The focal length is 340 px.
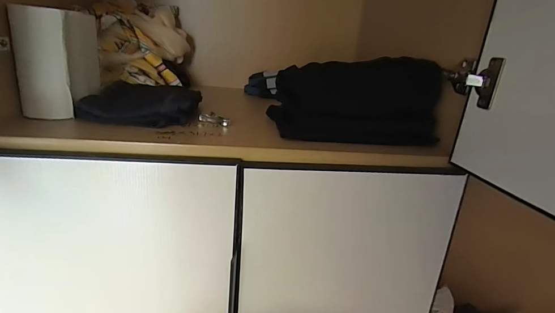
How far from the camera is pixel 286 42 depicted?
910 millimetres

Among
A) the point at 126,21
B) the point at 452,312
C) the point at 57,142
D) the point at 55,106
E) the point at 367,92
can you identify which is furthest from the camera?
the point at 452,312

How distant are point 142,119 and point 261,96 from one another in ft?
1.276

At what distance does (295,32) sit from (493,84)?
0.577 metres

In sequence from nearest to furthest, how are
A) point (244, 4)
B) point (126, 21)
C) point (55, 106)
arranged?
point (55, 106)
point (126, 21)
point (244, 4)

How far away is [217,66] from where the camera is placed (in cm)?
91.2

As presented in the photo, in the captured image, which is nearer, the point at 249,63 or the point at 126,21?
the point at 126,21

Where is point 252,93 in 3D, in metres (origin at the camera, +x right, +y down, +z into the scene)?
(-0.063, -0.156, 0.849)

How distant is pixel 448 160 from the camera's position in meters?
0.490

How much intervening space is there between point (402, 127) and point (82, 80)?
0.524 metres

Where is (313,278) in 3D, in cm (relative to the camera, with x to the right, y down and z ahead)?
(7.8, 26.2, 73.6)

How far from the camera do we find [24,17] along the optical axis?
0.451 metres

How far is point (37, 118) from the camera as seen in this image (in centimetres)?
49.2

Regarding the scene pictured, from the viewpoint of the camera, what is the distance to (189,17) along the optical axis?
880mm

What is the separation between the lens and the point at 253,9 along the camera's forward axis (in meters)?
0.882

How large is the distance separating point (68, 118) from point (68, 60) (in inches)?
3.23

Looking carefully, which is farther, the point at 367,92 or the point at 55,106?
the point at 367,92

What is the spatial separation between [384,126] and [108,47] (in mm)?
520

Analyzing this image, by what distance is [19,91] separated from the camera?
1.578ft

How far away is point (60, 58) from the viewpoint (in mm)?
472

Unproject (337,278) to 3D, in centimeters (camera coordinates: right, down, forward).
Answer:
(12.5, 25.3, 70.8)

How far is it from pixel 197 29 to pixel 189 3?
2.58 inches
